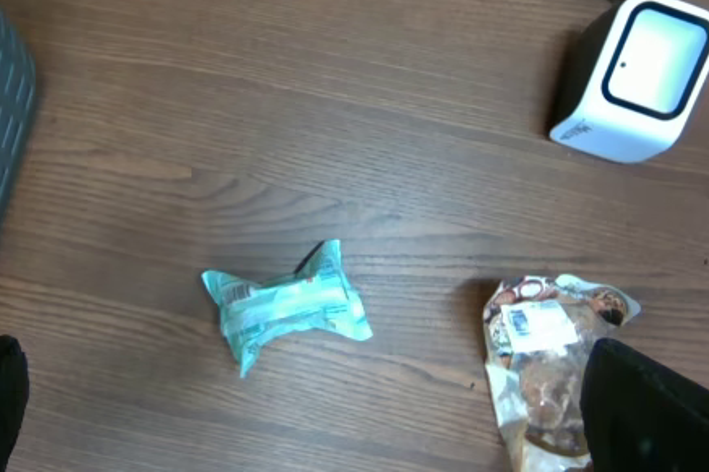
(1) What is the depth value of the packet at (304, 300)?
Solution: 40.6 cm
(2) Looking at the picture, what's the actual width of the label at (539, 325)?
Solution: 5.2 cm
(3) What is the depth value of the label at (539, 325)?
Solution: 42.1 cm
(4) How far into the scene is the white rounded barcode scanner, counting from the camera?
Solution: 42.2 cm
